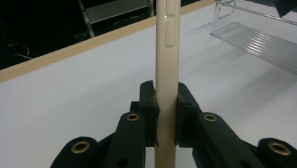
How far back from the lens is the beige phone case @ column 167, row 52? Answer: 8.3 centimeters
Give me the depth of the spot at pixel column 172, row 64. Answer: 8.4 centimeters
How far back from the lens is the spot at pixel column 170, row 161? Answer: 8.9 centimeters
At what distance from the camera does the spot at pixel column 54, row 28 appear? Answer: 112.9 centimeters
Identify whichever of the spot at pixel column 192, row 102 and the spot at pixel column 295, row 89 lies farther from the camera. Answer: the spot at pixel column 295, row 89
